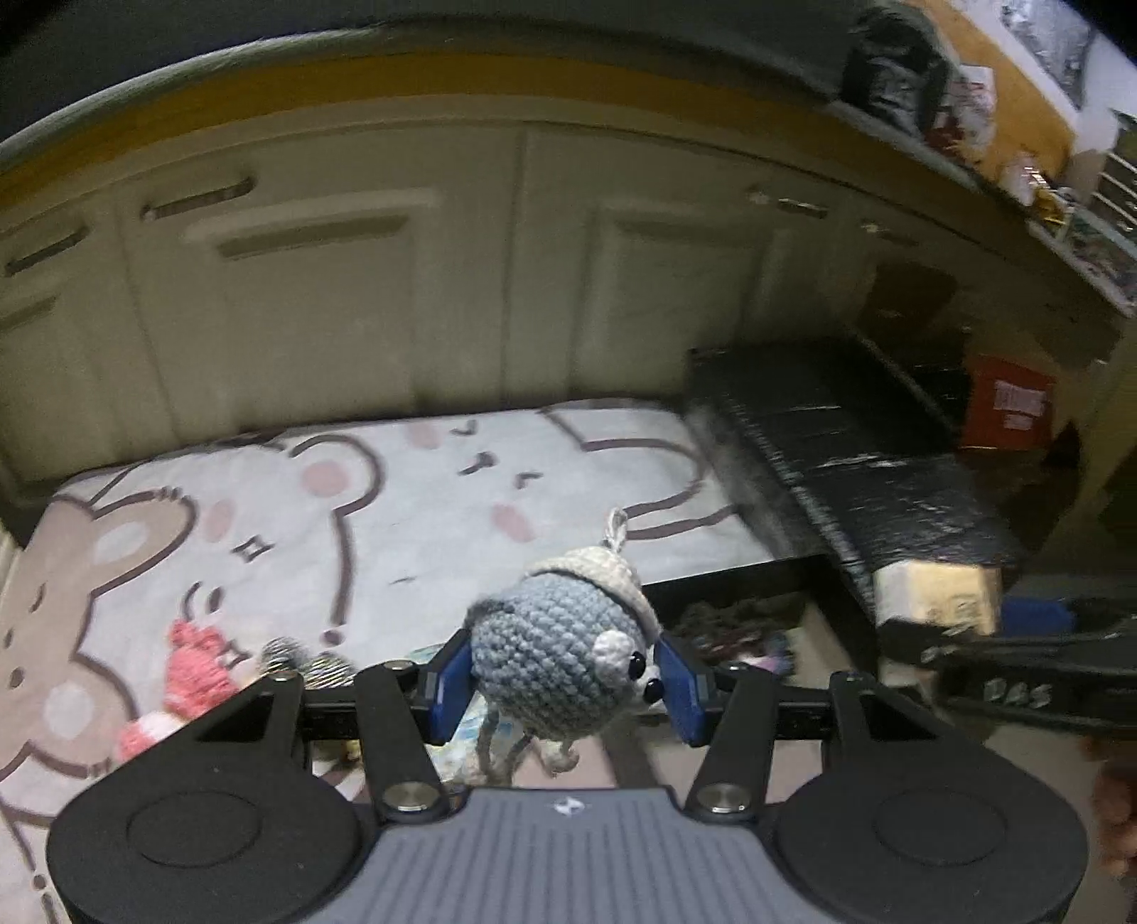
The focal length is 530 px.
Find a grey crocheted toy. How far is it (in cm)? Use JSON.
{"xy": [561, 665], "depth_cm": 12.5}
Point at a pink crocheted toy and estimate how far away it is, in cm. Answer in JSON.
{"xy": [195, 662], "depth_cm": 26.2}
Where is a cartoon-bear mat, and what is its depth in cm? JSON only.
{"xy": [398, 512], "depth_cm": 42.7}
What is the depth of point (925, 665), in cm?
15.2
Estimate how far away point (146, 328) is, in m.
0.346
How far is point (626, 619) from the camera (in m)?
0.135
